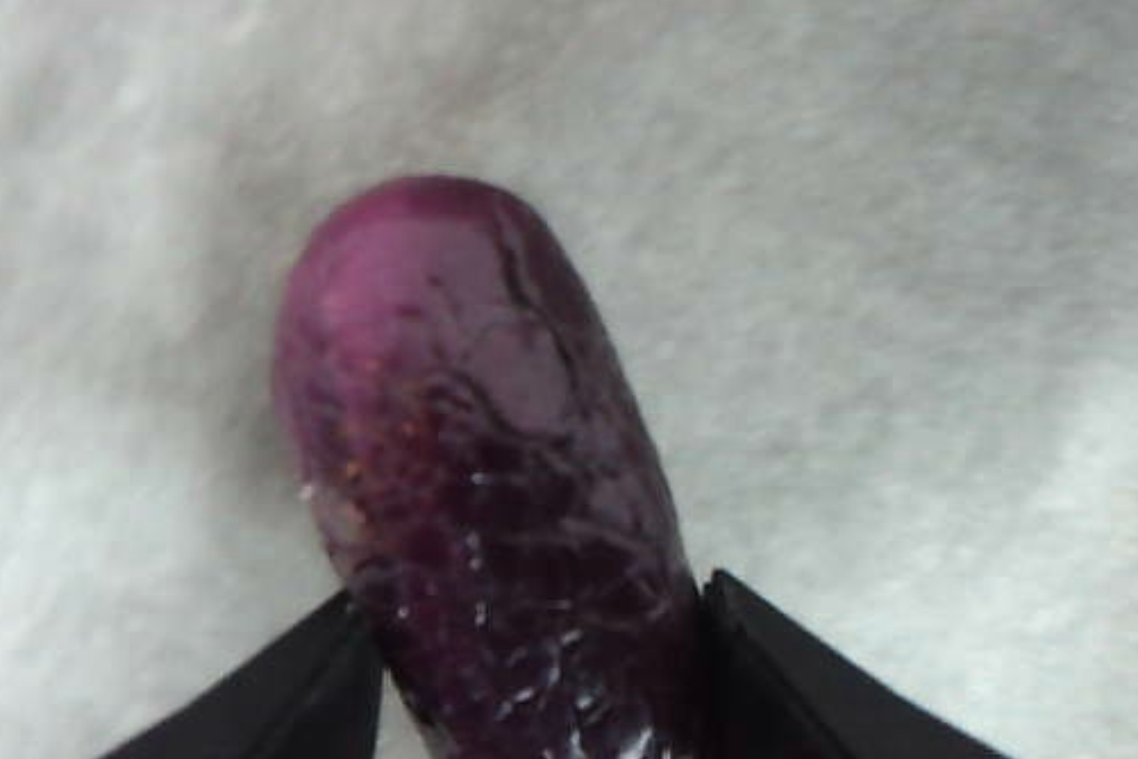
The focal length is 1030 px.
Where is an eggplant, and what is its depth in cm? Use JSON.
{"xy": [498, 576], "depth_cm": 10.8}
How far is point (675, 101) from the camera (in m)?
0.146
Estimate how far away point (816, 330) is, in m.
0.153
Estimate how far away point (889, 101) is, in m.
0.148
